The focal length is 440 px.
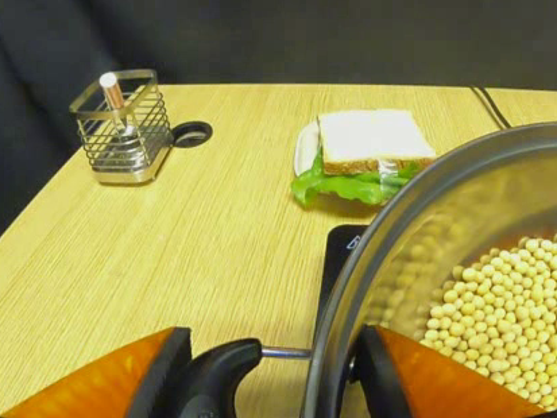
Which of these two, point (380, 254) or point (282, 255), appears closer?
point (380, 254)

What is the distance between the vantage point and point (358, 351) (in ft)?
0.454

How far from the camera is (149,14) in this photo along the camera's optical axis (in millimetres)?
578

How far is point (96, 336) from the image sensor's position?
1.007 ft

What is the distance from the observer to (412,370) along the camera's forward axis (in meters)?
0.117

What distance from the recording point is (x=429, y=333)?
7.56 inches

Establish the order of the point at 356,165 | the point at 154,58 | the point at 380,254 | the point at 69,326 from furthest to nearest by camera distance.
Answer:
the point at 154,58 > the point at 356,165 > the point at 69,326 > the point at 380,254

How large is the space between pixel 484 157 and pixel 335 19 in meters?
0.453

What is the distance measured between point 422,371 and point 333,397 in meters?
0.027

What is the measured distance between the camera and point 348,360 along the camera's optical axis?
130 millimetres

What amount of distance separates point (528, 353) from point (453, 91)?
51.3 centimetres

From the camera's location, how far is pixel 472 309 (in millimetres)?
195

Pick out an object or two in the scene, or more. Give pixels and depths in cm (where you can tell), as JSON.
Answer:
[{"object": "dark cooktop", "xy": [344, 246]}, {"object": "sandwich", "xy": [363, 151], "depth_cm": 40.5}, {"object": "tabletop", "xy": [169, 259], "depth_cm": 36.8}, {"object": "wire holder", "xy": [124, 124]}]

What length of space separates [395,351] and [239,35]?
583mm

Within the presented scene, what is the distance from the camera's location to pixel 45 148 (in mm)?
717

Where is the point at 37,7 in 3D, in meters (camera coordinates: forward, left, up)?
(0.536, 0.389, 0.350)

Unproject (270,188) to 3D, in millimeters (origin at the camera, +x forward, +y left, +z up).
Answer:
(436, 8, 24)

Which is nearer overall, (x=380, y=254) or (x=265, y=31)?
(x=380, y=254)
